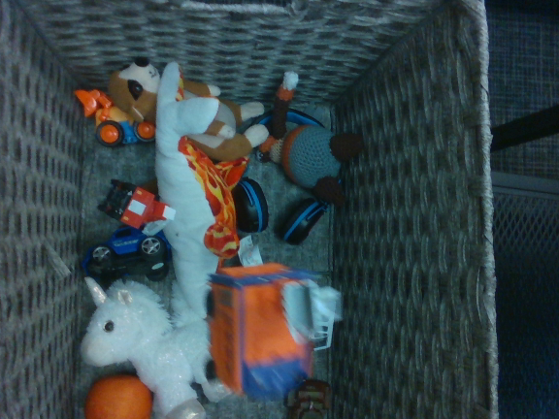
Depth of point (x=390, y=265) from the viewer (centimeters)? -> 63
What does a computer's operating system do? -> It manages the computer's hardware and lets other programs run on it.
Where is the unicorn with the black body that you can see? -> The unicorn is white, not black, and it's lying at the lower left of the basket.
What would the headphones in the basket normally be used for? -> They are normally worn over the ears to listen to sound.
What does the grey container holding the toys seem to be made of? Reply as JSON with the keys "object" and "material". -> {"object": "grey container", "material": "woven wicker-like strands"}
